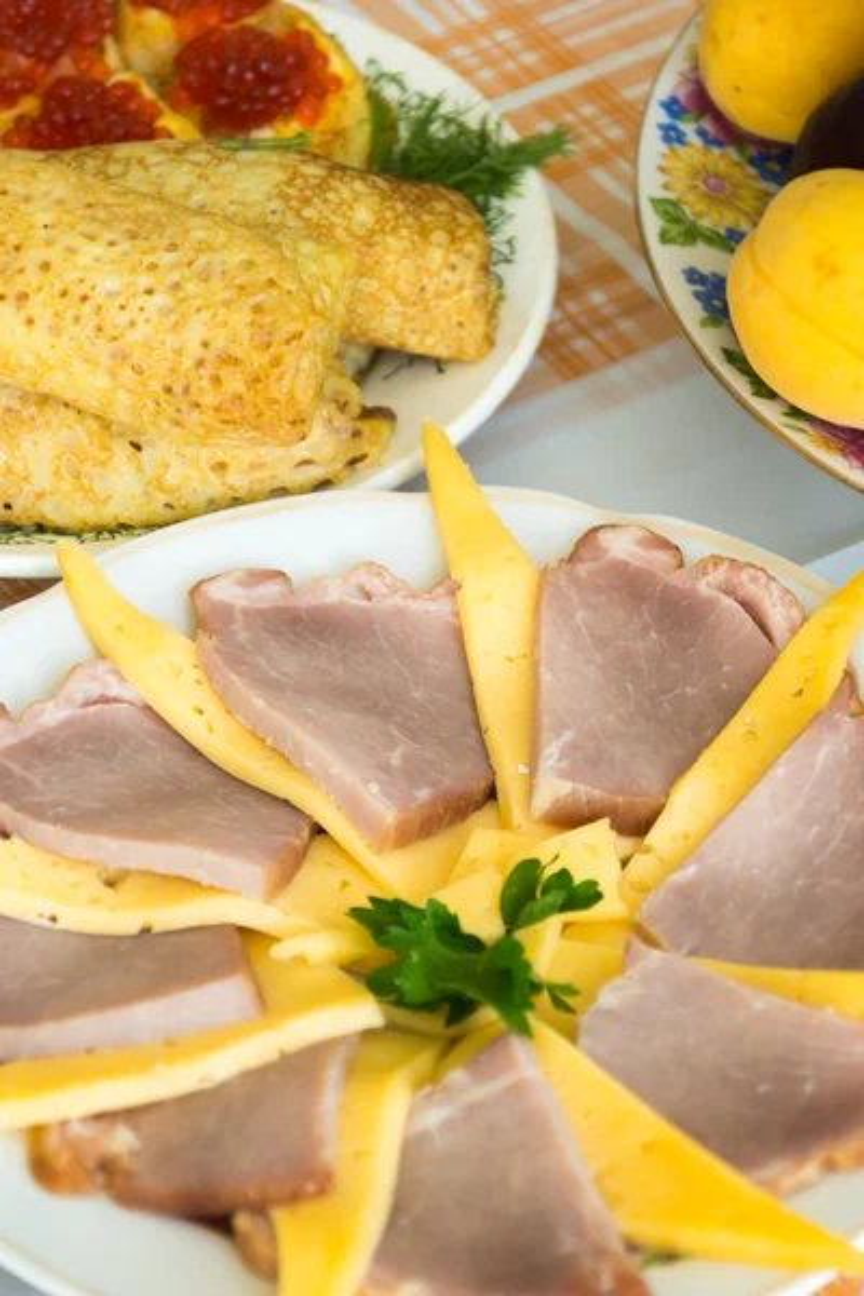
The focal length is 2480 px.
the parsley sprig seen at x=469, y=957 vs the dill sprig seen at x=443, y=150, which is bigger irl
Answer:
the dill sprig
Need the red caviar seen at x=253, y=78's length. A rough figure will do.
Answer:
5 cm
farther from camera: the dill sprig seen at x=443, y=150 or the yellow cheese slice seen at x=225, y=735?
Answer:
the dill sprig
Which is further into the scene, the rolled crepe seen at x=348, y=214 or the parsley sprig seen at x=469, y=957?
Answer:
the rolled crepe
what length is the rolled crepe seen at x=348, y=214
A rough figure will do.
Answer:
14 cm
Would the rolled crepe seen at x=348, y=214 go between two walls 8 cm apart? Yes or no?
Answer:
yes
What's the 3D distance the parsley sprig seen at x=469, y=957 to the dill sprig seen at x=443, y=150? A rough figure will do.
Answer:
33 cm
